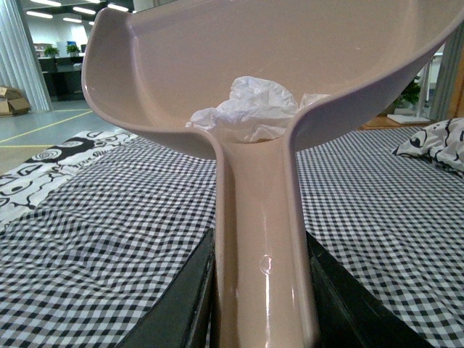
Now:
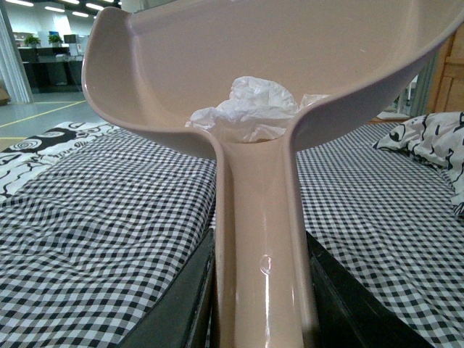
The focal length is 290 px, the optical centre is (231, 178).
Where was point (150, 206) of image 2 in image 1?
[169, 218]
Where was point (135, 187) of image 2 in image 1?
[154, 199]
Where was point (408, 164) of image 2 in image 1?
[431, 171]
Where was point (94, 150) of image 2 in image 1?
[112, 160]
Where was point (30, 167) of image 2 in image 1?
[52, 178]
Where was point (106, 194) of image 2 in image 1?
[125, 206]
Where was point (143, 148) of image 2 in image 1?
[160, 158]
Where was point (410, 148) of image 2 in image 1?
[433, 155]
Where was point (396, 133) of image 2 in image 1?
[417, 139]
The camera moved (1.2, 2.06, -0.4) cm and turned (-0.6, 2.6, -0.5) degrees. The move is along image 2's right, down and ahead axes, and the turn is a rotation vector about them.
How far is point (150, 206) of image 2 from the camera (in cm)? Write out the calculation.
Match in image 1: (169, 218)
Lens distortion: small
With the camera's turn undone = (169, 218) rotated by (0.6, -2.6, 0.5) degrees = (155, 215)
Shift in y = 215 - 206 = 9 px, too small to triangulate
Depth ≈ 67.5 cm
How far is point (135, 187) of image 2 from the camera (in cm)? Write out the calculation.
Match in image 1: (154, 199)
Lens distortion: small
With the camera's turn undone = (154, 199) rotated by (0.6, -2.6, 0.5) degrees = (140, 195)
Shift in y = 195 - 187 = 8 px, too small to triangulate
Depth ≈ 75.2 cm
